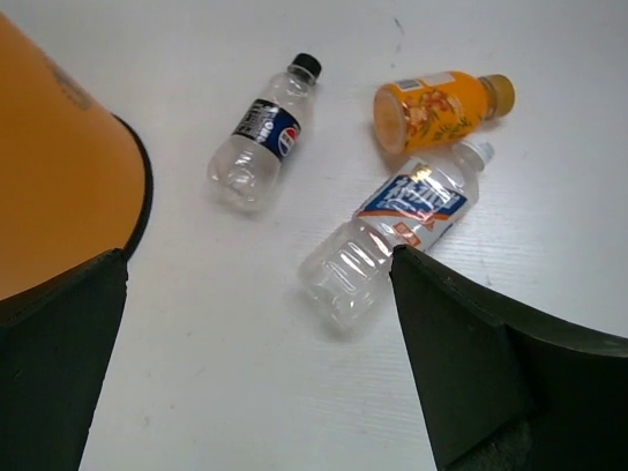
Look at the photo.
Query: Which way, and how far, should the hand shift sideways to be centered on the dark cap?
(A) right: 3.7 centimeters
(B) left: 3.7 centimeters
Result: A
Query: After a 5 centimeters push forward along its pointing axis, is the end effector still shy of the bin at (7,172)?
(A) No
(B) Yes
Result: B
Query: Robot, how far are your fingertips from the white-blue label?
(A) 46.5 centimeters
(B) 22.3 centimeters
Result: B
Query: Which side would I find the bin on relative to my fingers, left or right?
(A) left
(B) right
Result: A
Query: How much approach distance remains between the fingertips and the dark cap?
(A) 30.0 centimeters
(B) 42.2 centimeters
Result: A
